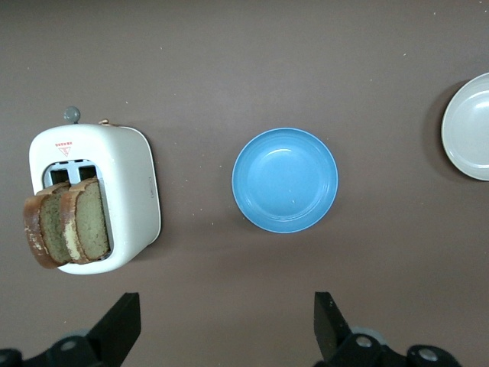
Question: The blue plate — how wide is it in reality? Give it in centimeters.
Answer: Around 19.8 cm

